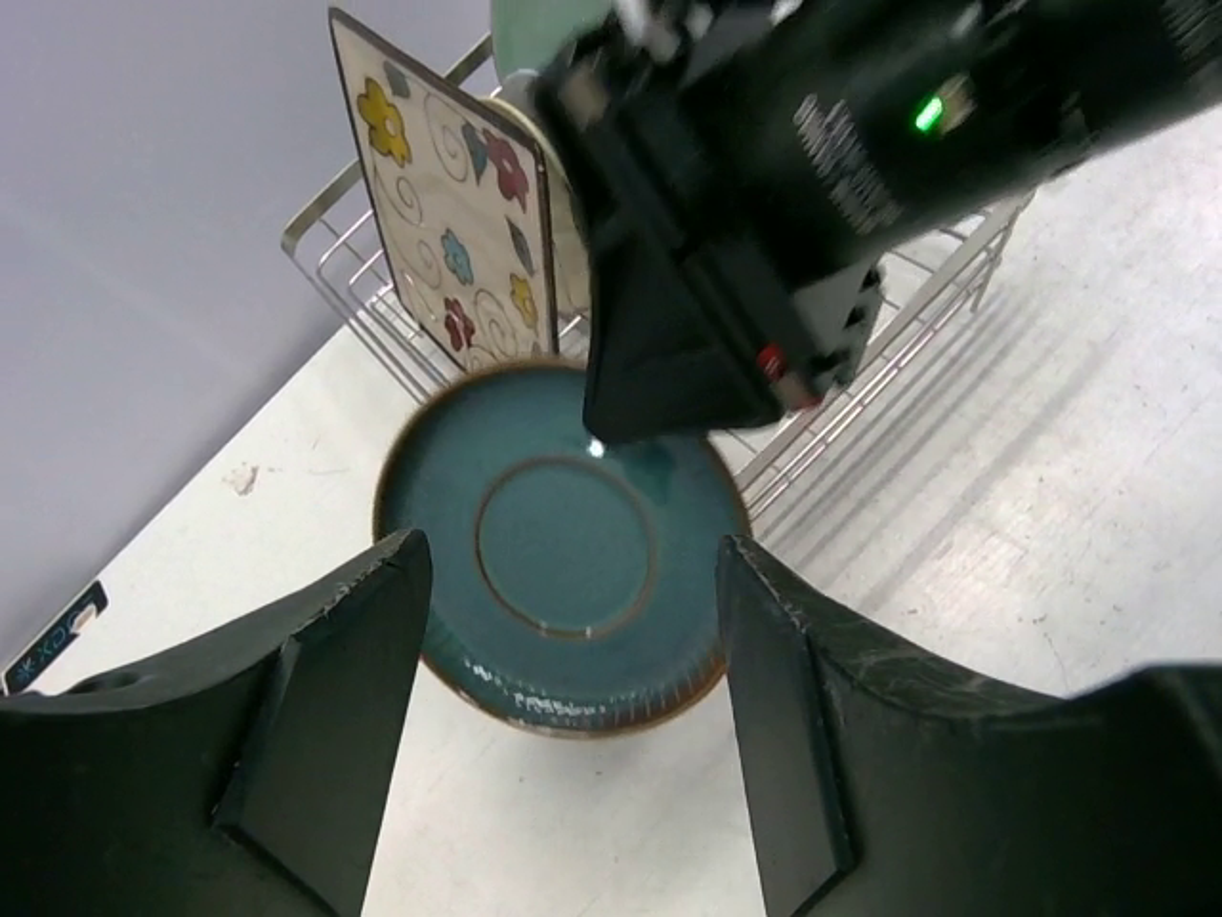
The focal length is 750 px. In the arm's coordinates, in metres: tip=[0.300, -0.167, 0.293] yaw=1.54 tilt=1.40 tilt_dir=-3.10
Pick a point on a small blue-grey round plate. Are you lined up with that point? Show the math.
Small blue-grey round plate: pixel (575, 543)
Going straight down, the gripper lands at: (783, 749)
Error right in the picture: about -0.046 m
Error up in the picture: about 0.052 m
Picture right, in the arm's axes = (cos(yaw), sin(yaw)) = (cos(1.54), sin(1.54)) = (0.031, 1.000)
Picture up, in the arm's axes = (-sin(yaw), cos(yaw)) = (-1.000, 0.031)
Move = error right * picture right + error up * picture up = -0.046 * (0.031, 1.000) + 0.052 * (-1.000, 0.031) = (-0.053, -0.044) m
Target = tip + move = (0.300, -0.167) + (-0.053, -0.044) = (0.247, -0.211) m
Length of the move = sqrt((-0.053)^2 + (-0.044)^2) = 0.069 m
Lined up (within 0.02 m)? 0.069 >= 0.02, so no
